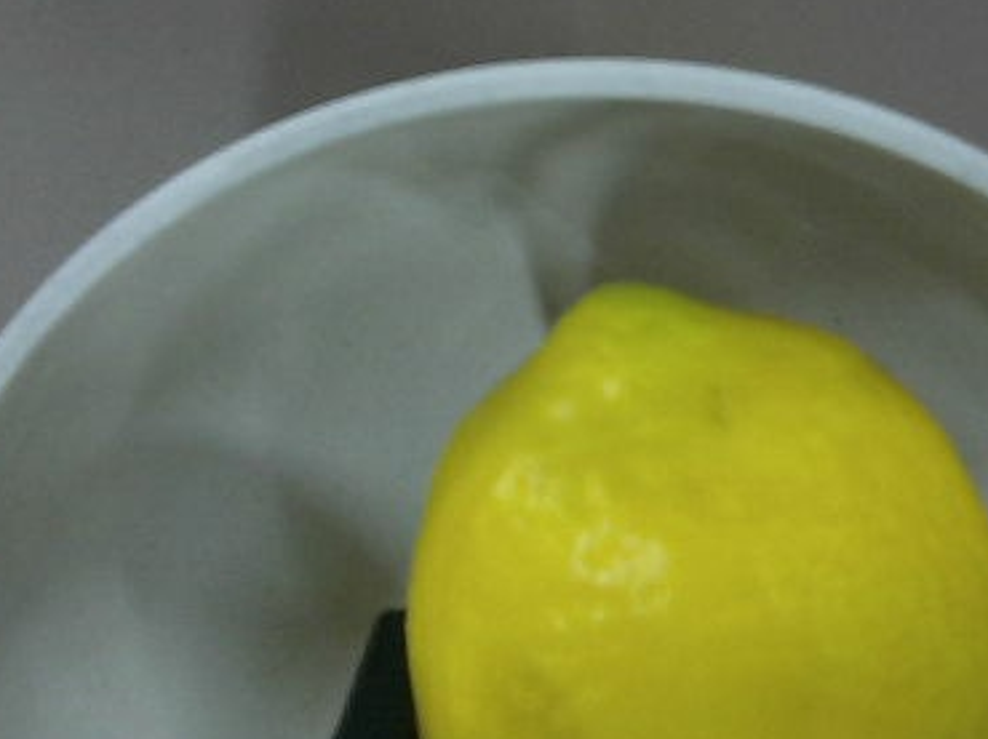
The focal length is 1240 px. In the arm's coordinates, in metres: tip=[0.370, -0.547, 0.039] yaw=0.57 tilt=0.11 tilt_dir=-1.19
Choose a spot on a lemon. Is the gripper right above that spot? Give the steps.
Lemon: pixel (719, 590)
Where the gripper would land: (686, 509)
Gap right in the image ≈ 0.000 m
Gap up in the image ≈ 0.028 m, after correcting for the viewing angle (in raw pixels, the point is below the landing spot)
Image right, in the arm's axes = (cos(yaw), sin(yaw)) = (cos(0.57), sin(0.57)) = (0.842, 0.540)
Image up, in the arm's axes = (-sin(yaw), cos(yaw)) = (-0.540, 0.842)
Move = gap right × image right + gap up × image up = 0.000 × (0.842, 0.540) + 0.028 × (-0.540, 0.842) = (-0.015, 0.024) m
Goal = tip + move = (0.370, -0.547) + (-0.015, 0.024) = (0.355, -0.523) m
Length of the move = √((-0.015)² + 0.024²) = 0.028 m
Lined up (within 0.02 m)? 0.028 ≥ 0.02, so no
